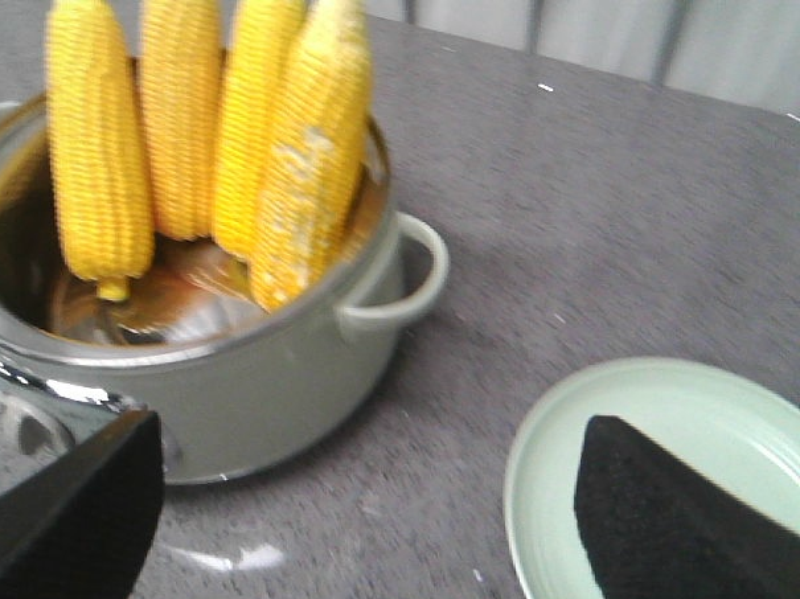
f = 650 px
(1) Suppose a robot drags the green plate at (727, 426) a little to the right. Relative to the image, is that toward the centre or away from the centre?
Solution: away from the centre
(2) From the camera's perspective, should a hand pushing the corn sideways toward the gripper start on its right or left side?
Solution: left
